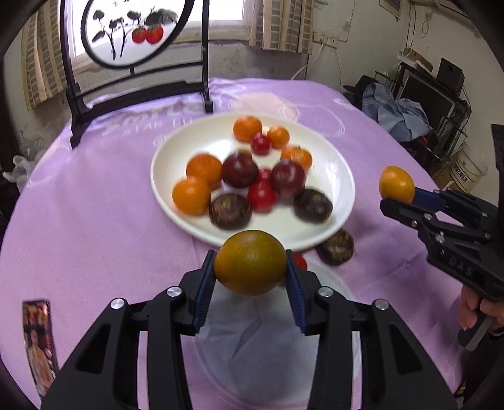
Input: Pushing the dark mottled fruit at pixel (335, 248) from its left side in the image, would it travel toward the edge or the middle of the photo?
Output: the edge
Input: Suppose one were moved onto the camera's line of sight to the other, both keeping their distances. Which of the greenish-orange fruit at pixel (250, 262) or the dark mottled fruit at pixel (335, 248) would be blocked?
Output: the dark mottled fruit
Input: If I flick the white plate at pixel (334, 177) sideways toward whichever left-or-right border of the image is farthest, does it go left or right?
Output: left
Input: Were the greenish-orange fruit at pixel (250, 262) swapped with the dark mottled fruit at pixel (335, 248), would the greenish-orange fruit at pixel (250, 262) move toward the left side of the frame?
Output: no
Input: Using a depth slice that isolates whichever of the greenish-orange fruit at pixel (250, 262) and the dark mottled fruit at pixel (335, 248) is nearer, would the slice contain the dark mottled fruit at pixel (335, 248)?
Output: no
